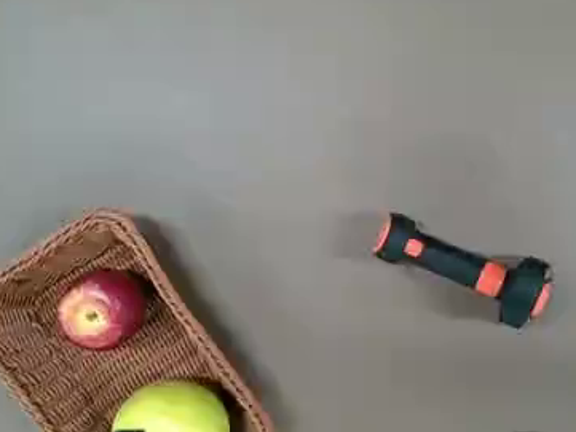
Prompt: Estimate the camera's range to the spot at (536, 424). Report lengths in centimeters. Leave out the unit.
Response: 63.9

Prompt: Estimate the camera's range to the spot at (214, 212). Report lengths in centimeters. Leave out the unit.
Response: 66.4

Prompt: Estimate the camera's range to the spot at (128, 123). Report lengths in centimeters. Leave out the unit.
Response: 66.8

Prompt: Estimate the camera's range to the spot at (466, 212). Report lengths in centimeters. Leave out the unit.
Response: 63.8

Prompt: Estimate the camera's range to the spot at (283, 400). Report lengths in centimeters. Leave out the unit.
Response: 66.6

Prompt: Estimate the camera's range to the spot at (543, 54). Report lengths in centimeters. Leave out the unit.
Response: 62.2

